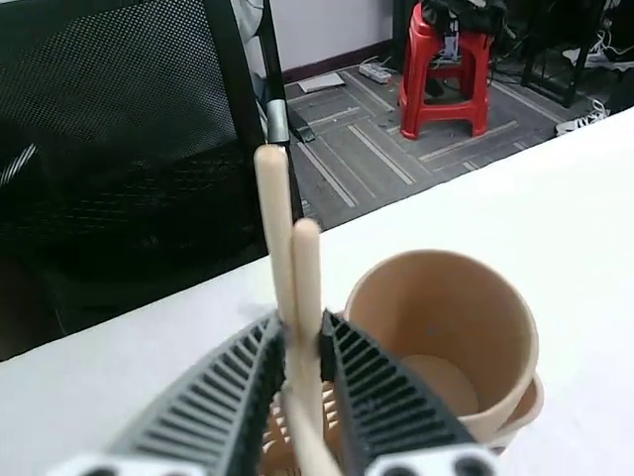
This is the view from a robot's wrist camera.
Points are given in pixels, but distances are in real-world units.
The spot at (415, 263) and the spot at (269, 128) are 636 millimeters apart.
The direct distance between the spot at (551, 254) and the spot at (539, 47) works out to 1670 millimeters.
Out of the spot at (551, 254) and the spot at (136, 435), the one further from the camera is the spot at (551, 254).
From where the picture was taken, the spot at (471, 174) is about 520 millimeters away.
